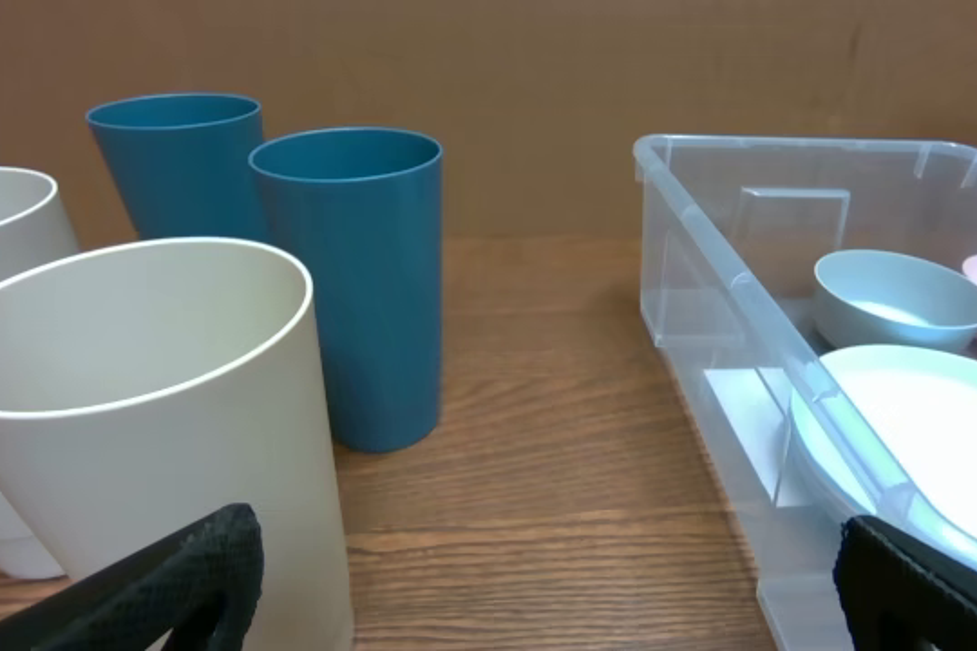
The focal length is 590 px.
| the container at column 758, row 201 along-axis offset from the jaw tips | 38.5 cm |
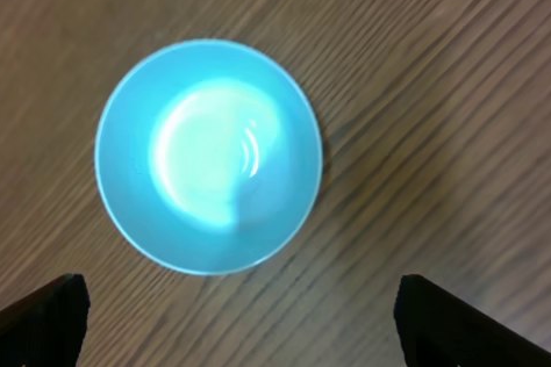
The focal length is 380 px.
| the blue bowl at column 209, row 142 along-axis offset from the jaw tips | 14.8 cm |
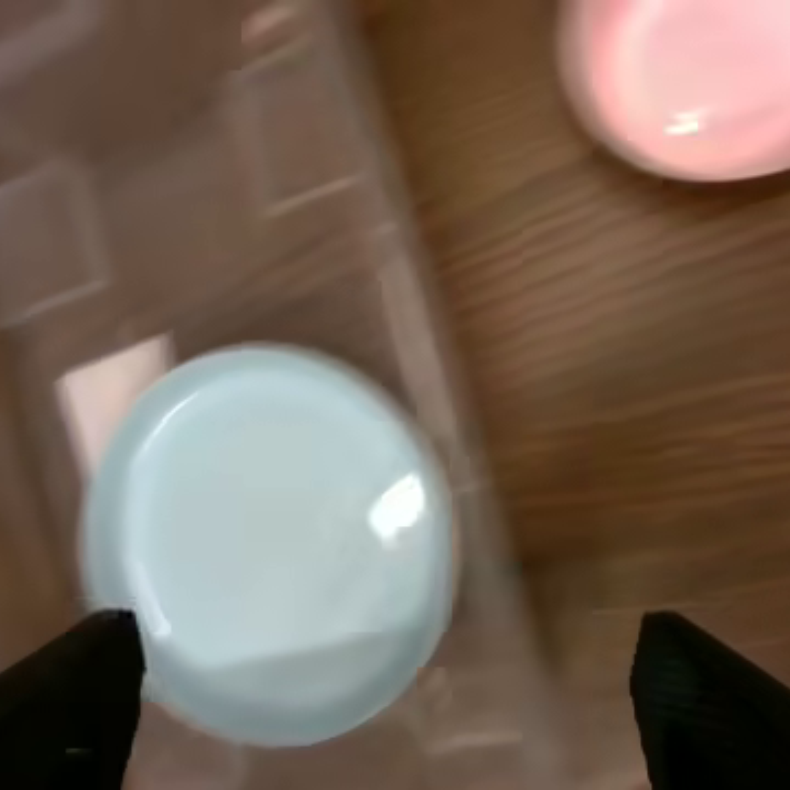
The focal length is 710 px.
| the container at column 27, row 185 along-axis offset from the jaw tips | 34.3 cm |
